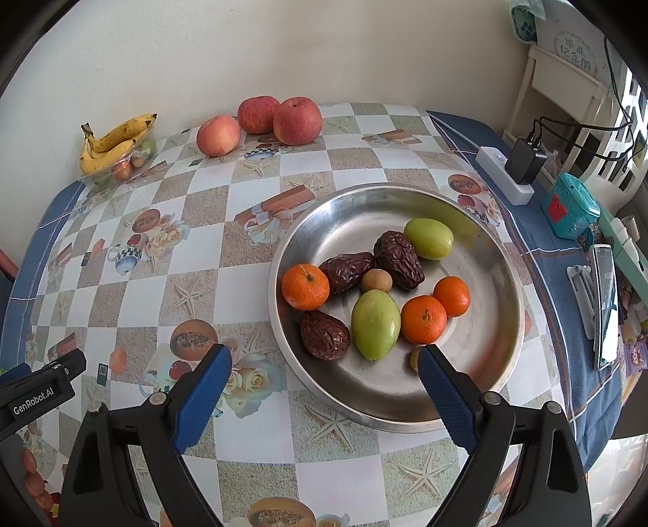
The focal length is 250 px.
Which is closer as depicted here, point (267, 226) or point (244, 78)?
point (267, 226)

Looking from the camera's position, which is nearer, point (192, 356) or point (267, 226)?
point (192, 356)

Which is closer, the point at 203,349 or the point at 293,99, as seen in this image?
the point at 203,349

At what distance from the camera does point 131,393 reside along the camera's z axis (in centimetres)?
17.1

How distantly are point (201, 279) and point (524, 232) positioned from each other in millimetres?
392

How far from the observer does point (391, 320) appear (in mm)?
172

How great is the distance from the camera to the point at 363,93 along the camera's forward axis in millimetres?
398

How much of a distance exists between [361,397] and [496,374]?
0.112 meters

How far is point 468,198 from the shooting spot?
0.269m

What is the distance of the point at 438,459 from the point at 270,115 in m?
0.486

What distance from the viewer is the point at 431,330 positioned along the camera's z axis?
6.77 inches

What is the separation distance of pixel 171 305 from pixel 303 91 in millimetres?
448

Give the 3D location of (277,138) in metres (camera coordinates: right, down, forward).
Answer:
(-0.075, -0.232, 0.359)

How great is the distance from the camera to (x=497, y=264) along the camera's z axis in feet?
0.669

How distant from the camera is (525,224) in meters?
0.247

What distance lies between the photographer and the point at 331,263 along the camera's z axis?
0.671ft

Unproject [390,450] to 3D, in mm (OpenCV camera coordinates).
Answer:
(52, 132, 154)

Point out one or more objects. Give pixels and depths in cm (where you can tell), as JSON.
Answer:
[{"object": "steel dish", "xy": [486, 260], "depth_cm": 21.5}, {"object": "teal box", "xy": [569, 211]}, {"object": "black plug", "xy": [510, 170], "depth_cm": 26.8}, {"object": "phone", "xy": [606, 300]}]
